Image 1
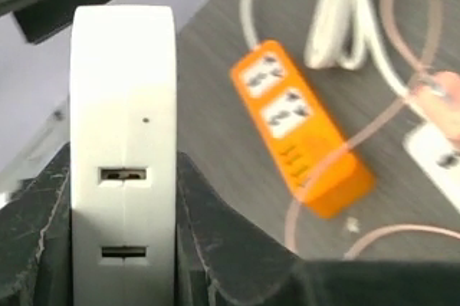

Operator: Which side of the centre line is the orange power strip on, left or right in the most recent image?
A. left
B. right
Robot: B.
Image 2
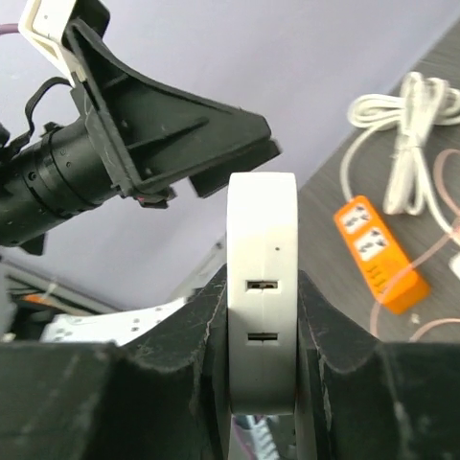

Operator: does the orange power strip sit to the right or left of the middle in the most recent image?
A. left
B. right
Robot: B.
